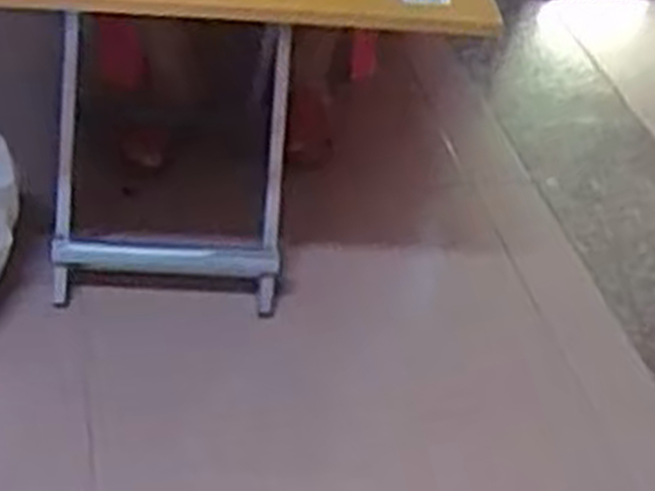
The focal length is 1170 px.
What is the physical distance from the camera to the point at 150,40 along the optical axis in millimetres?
1553

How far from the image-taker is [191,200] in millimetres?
1657

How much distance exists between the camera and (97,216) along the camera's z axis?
5.421 feet

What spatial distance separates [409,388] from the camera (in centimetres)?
135.6

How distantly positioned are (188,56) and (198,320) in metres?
0.358

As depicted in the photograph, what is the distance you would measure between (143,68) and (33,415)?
0.558 metres

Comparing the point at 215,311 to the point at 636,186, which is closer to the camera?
the point at 215,311

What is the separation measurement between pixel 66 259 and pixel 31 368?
0.179 meters

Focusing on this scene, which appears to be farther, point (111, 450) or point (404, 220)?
point (404, 220)

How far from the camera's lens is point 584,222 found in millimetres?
1759

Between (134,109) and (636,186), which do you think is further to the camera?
(636,186)

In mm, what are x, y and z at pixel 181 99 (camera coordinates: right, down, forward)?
(-203, -204, 1613)

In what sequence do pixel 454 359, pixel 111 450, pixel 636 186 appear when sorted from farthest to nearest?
pixel 636 186, pixel 454 359, pixel 111 450

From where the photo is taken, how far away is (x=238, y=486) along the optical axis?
123.6 centimetres

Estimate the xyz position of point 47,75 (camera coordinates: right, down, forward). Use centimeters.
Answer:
(-33.4, -20.2, 136.5)

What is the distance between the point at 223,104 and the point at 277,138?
0.156m

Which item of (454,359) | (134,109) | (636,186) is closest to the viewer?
(454,359)

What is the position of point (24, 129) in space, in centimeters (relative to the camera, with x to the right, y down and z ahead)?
(-37.7, -14.4, 142.1)

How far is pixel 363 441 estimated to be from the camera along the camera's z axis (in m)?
1.292

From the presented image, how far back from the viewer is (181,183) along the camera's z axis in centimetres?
164.4

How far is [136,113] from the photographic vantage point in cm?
162.0

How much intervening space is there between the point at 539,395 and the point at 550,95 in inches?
29.09

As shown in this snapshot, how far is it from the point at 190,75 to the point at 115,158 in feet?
0.523
